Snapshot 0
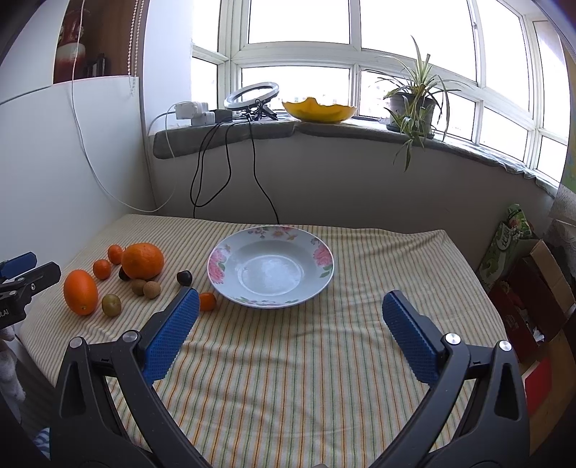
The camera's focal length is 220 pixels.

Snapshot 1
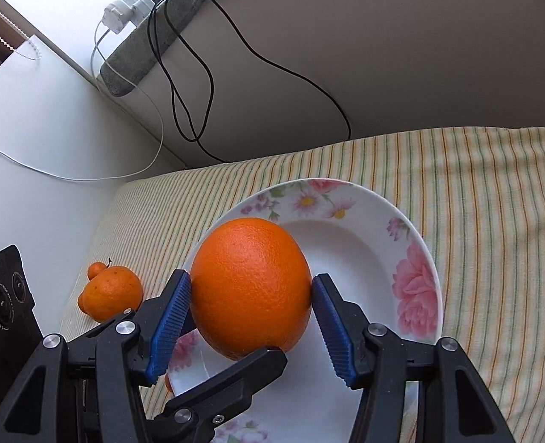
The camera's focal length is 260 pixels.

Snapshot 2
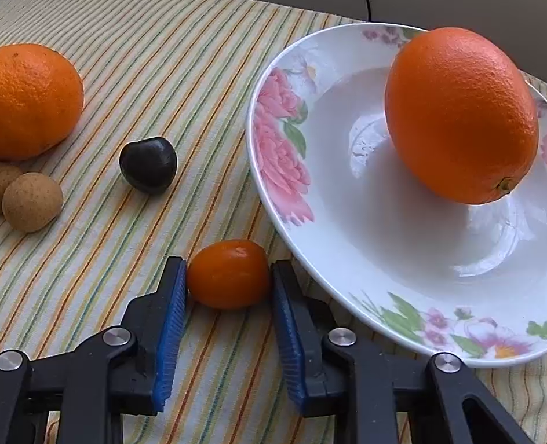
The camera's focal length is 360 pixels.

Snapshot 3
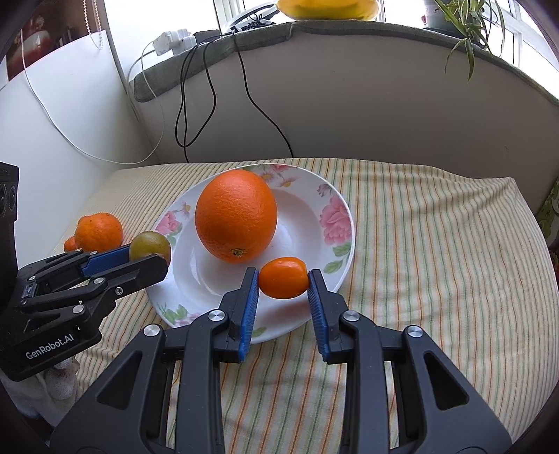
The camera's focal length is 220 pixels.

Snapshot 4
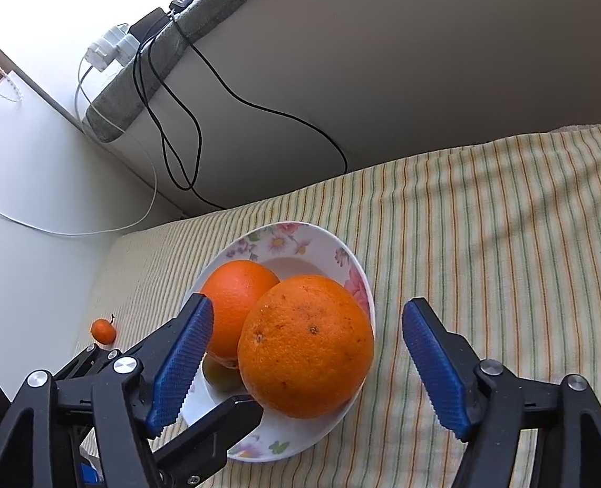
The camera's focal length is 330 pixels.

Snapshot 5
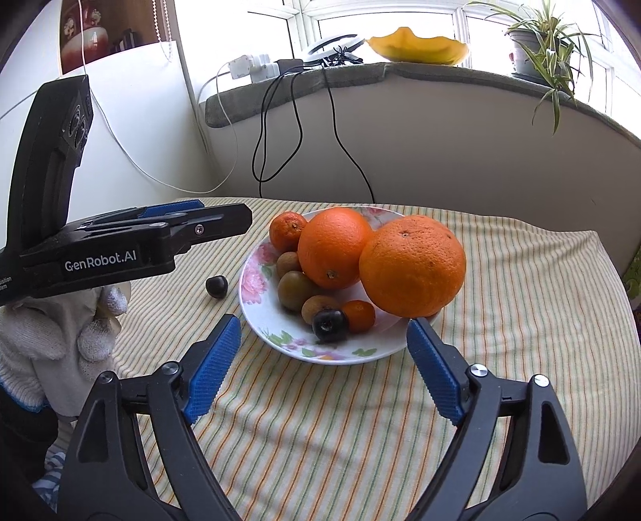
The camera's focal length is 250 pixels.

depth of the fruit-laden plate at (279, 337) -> 16.7 centimetres
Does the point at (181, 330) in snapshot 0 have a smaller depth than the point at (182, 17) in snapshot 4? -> yes
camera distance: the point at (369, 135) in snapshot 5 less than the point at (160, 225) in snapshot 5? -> no
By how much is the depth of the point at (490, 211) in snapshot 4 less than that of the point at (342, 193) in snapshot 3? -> 3.3 centimetres
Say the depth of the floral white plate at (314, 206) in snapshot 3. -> 18.6 centimetres
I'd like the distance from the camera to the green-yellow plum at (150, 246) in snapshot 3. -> 12.5 centimetres
